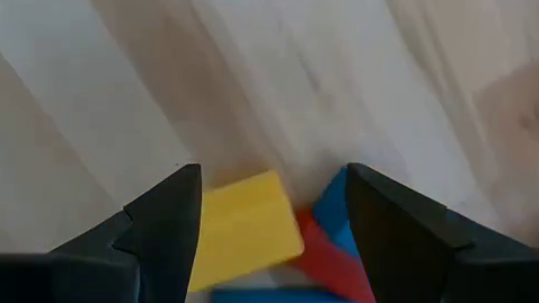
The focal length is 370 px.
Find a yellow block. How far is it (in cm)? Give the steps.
Pixel: (250, 239)
Endpoints: (219, 189), (248, 273)
Size in the image = √((248 - 219)² + (273 - 189)²) = 89 px
Real size ≈ 3.8 cm
Depth = focal length × real size / size in the image = 370 × 3.8 / 89 = 15.8 cm
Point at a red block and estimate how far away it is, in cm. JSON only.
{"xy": [336, 269], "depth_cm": 17.2}
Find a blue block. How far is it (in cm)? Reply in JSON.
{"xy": [268, 297], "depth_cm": 18.6}
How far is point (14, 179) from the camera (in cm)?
16.5
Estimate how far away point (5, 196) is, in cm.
16.7
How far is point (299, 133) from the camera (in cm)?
17.1
